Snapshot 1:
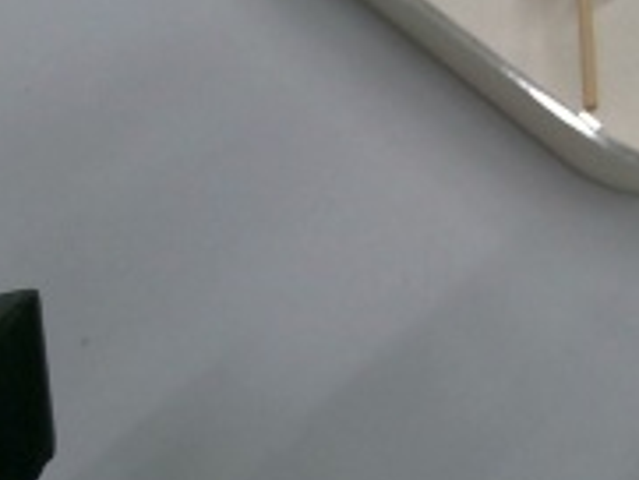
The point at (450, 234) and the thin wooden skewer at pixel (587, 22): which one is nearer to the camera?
The point at (450, 234)
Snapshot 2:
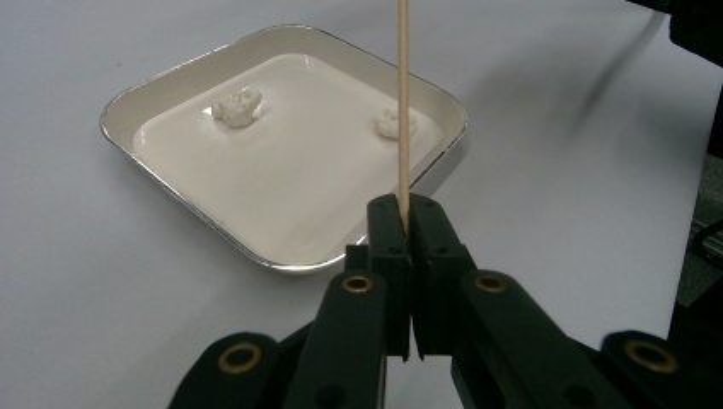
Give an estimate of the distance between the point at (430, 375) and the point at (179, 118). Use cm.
18.4 cm
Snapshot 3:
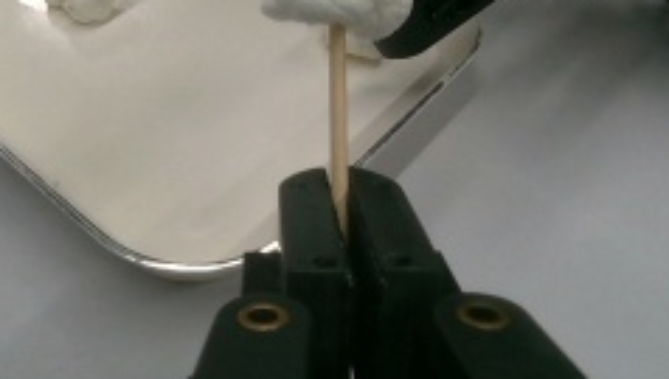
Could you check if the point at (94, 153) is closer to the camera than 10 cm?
No
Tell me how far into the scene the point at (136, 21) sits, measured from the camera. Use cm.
19.7 cm
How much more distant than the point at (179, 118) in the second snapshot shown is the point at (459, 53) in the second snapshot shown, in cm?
8.4 cm
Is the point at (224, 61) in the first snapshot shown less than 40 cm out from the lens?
Yes
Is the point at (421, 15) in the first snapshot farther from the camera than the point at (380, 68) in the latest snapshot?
No
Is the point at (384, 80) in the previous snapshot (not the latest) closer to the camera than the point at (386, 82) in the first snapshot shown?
No
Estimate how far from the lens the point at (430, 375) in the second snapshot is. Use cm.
13.7 cm
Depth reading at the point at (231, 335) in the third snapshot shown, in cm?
6.5 cm
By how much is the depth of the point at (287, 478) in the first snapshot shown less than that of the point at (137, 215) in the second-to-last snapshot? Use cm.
4.4 cm
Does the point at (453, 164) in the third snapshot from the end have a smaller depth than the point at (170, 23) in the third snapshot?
Yes
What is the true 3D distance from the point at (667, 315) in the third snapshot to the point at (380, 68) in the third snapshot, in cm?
11.0 cm
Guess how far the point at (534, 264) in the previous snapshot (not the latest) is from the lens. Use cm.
17.3 cm
